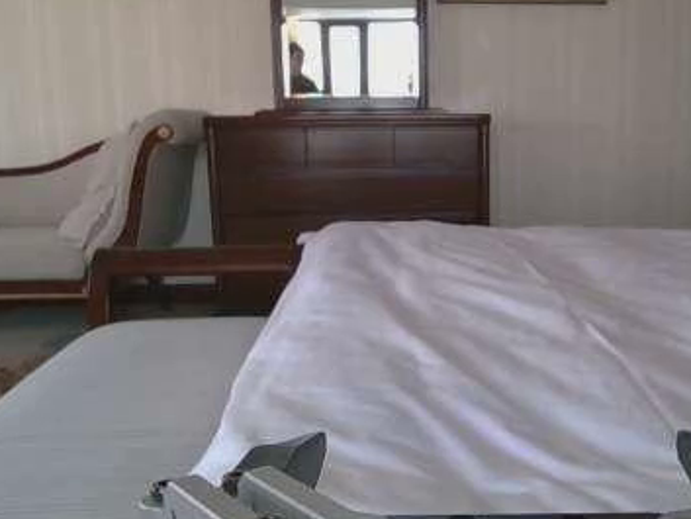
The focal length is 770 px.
Estimate how far from the lens the surface at 16,439 is. Answer: 1.1m
Estimate how far from the lens the surface at 576,269 is. Answer: 1.2m
Estimate how far from the lens the surface at 94,151 is. Answer: 3.7m
Estimate how far from the lens the surface at 231,367 is. Answer: 1.4m
Estimate how far from the lens the surface at 38,177 is. Answer: 3.7m
